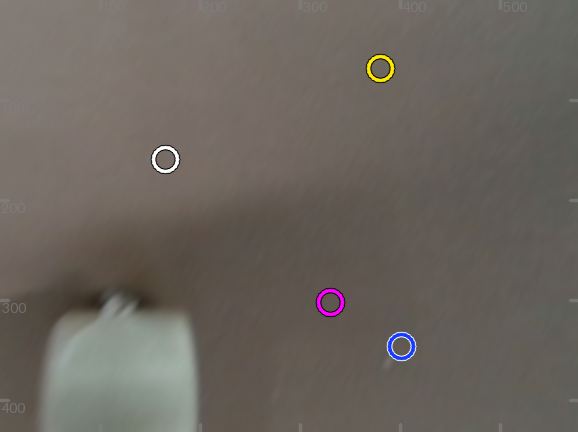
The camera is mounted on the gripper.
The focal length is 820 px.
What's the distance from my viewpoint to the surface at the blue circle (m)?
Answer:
0.239
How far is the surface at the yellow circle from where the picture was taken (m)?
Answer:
0.209
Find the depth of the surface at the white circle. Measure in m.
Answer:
0.207
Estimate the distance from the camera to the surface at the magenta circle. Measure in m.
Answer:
0.230
